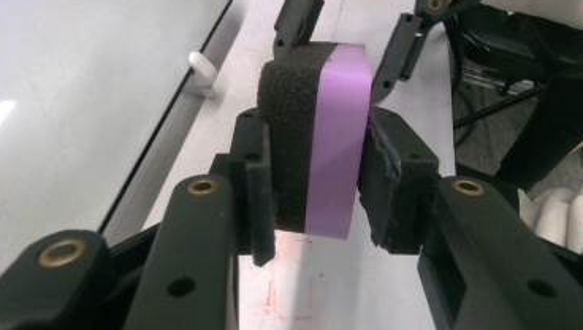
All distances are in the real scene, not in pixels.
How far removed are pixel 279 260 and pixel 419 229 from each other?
12.0 centimetres

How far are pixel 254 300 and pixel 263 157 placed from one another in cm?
12.2

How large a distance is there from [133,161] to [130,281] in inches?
5.13

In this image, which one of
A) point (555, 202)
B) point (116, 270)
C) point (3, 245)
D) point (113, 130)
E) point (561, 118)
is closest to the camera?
point (116, 270)

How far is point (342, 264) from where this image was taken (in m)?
0.199

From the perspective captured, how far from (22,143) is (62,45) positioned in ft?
0.169

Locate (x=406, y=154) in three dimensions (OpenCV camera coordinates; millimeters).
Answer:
(29, -3, 86)

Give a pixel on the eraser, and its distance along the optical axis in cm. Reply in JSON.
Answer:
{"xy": [317, 140], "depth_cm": 10.4}

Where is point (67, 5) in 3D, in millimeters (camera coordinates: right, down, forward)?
(-109, -78, 167)

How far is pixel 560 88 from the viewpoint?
310mm

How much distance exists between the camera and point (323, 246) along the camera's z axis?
0.204 metres

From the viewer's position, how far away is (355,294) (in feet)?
0.624

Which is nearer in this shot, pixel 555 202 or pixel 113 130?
pixel 113 130

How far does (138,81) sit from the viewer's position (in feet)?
0.634

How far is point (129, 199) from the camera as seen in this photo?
204mm

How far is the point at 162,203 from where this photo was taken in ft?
0.674

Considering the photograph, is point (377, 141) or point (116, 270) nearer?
point (116, 270)

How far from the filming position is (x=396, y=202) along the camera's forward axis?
8.7cm

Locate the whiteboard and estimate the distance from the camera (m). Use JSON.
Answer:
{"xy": [59, 89], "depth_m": 0.159}
